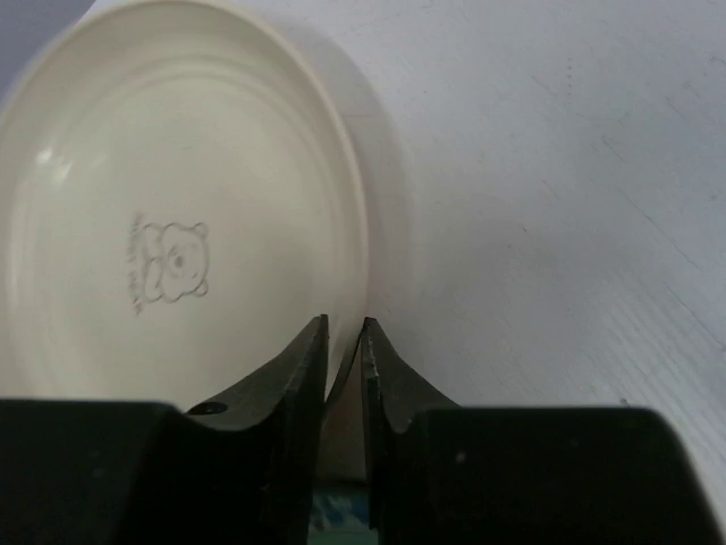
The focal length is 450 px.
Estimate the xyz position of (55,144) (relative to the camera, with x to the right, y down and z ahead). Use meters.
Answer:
(-0.142, -0.062, 0.202)

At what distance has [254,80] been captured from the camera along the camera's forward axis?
0.170 metres

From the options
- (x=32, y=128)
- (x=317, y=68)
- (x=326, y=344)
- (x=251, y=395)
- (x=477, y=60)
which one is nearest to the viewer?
(x=251, y=395)

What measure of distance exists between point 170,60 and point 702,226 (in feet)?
0.654

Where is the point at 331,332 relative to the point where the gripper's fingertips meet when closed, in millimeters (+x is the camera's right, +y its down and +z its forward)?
(-4, 1, 1)

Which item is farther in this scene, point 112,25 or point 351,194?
point 112,25

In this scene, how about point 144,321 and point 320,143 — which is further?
point 144,321

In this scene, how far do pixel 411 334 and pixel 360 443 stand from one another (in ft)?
0.128

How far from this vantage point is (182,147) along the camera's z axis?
0.596 ft

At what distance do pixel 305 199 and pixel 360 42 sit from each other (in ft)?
0.215

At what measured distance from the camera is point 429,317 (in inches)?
5.83

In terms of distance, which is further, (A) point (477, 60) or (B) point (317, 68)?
(B) point (317, 68)

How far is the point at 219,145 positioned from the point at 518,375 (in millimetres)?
139

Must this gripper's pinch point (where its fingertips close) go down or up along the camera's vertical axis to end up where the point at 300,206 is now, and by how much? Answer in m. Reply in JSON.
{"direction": "up", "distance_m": 0.043}

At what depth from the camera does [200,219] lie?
6.93 inches

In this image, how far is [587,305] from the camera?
0.130 m

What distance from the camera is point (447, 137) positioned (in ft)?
0.498

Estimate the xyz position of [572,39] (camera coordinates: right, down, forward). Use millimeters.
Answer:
(66, -76, 139)

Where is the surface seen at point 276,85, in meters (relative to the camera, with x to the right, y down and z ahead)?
(-0.033, -0.072, 0.166)

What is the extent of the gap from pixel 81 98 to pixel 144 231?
7.0 cm

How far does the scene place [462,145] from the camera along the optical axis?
0.150 m

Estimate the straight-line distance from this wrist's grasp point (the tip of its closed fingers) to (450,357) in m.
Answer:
0.036

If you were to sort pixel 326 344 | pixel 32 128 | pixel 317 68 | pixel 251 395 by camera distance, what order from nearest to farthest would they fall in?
pixel 251 395 → pixel 326 344 → pixel 317 68 → pixel 32 128

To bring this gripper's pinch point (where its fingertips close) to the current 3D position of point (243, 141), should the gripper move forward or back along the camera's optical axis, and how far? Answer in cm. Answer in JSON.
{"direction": "forward", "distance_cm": 2.2}

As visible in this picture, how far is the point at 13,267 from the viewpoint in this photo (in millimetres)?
203

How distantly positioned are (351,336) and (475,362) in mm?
41

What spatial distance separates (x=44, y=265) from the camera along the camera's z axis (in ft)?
0.665
